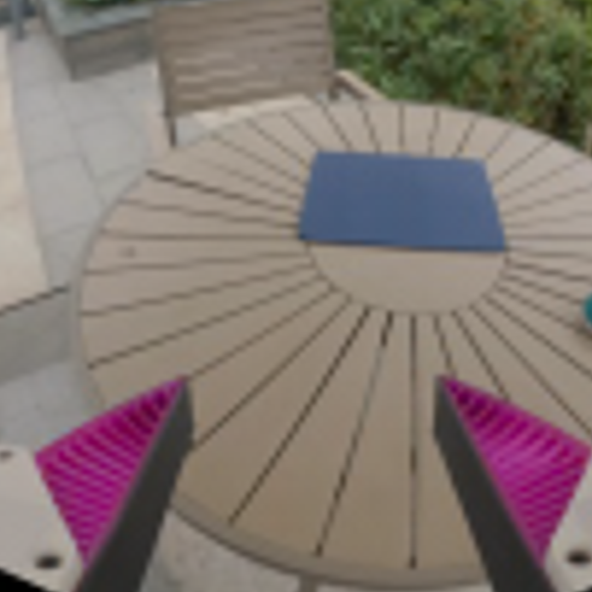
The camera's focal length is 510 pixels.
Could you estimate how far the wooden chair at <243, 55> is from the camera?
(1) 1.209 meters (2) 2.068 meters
1
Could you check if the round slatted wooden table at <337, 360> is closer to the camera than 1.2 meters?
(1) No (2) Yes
2
